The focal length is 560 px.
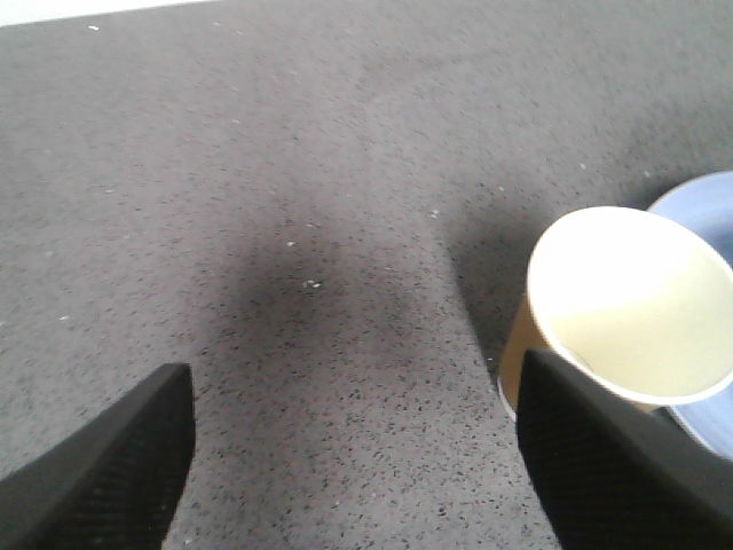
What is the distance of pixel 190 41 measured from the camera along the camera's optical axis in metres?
0.506

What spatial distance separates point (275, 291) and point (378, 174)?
0.121 m

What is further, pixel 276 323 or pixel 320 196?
pixel 320 196

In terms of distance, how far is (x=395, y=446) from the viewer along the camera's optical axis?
0.325 m

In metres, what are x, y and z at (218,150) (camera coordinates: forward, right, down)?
(0.442, -0.108, -0.079)

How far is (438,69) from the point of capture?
1.582 feet

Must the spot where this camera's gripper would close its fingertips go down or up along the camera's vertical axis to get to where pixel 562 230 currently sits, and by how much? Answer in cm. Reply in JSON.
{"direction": "up", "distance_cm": 3.9}

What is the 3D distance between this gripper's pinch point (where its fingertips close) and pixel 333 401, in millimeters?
227

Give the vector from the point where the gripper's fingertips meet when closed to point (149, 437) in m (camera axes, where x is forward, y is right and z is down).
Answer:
(-0.029, -0.034, 0.000)

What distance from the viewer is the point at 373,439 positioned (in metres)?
0.328

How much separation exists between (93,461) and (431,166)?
376mm

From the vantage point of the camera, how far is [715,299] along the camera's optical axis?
0.239 meters

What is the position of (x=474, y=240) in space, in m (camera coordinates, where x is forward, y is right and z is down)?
(0.396, 0.083, -0.008)

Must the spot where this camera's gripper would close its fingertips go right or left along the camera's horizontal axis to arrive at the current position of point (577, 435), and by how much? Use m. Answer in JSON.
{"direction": "right", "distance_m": 0.035}

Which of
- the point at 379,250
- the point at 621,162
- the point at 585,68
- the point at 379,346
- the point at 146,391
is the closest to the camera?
the point at 146,391

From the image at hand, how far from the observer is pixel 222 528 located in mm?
304

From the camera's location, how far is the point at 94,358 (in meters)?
0.358

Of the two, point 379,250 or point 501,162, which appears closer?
point 379,250

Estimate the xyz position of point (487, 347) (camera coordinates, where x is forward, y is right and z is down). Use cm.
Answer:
(35.5, 8.2, 6.1)

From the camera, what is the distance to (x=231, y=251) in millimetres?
394

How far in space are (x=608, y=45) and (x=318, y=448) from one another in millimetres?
412

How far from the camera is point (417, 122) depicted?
0.453 m

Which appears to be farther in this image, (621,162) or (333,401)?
(621,162)

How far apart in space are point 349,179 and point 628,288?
0.708 ft

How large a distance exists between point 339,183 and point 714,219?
10.04 inches

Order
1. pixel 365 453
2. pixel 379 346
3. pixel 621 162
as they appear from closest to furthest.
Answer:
pixel 365 453 < pixel 379 346 < pixel 621 162

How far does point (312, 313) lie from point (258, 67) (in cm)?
23.9
